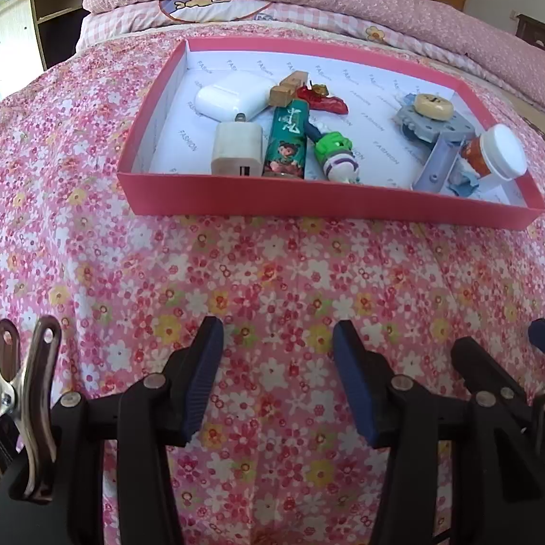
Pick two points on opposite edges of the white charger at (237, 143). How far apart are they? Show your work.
True size: about 2.4 cm
Edges: (214, 143), (262, 145)
Size in the image = sqrt((262 - 214)^2 + (145 - 143)^2) = 48 px
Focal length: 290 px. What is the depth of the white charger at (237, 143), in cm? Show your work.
Depth = focal length * true size / size in the image = 290 * 2.4 / 48 = 14.5 cm
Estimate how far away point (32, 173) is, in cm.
15.3
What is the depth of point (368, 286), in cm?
13.7
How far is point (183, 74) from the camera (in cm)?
21.0
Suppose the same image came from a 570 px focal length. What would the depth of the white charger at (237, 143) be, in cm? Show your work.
Depth = focal length * true size / size in the image = 570 * 2.4 / 48 = 28.5 cm
